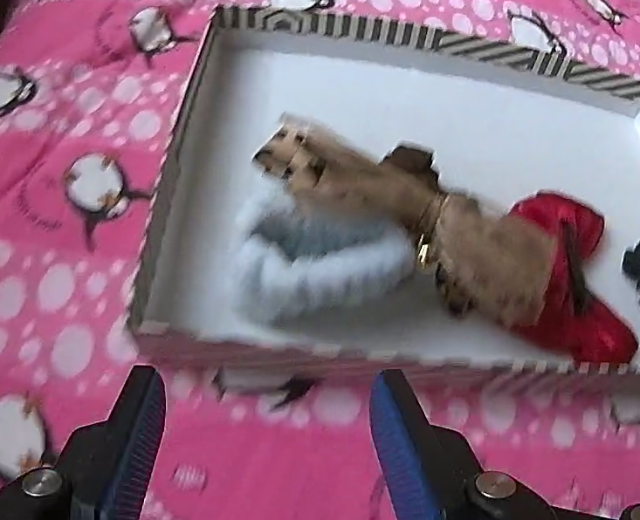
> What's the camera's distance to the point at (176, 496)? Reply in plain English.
The point at (176, 496) appears at a camera distance of 19.6 cm.
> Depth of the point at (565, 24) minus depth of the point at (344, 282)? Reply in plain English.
Measured from the camera, the point at (565, 24) sits behind the point at (344, 282) by 19.1 cm.
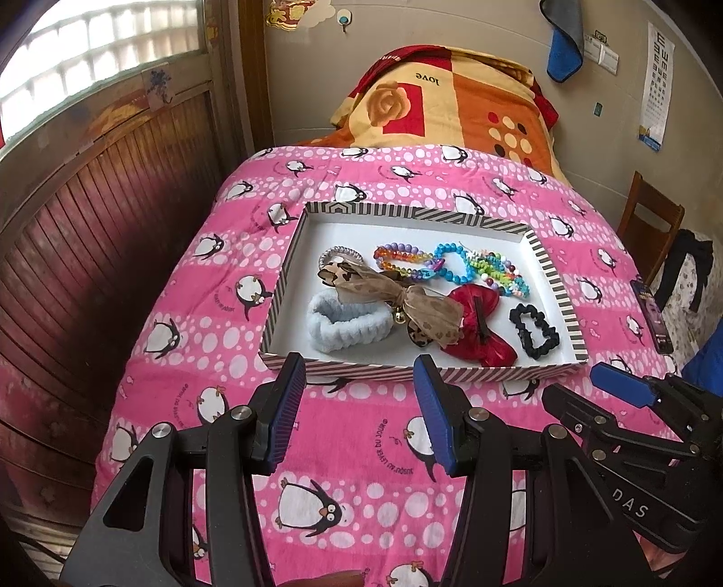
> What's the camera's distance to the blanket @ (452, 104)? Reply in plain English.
The blanket @ (452, 104) appears at a camera distance of 49.3 cm.
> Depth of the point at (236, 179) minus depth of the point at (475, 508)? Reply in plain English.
Measured from the camera, the point at (236, 179) sits behind the point at (475, 508) by 39.8 cm.
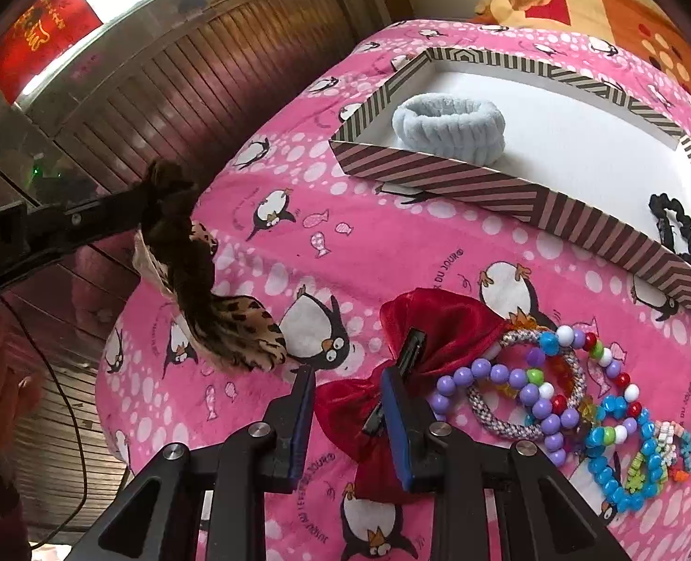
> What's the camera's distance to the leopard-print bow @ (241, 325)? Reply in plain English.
The leopard-print bow @ (241, 325) appears at a camera distance of 14.4 cm.
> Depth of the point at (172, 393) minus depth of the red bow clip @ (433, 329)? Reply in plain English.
Measured from the camera, the point at (172, 393) sits behind the red bow clip @ (433, 329) by 5.6 cm.
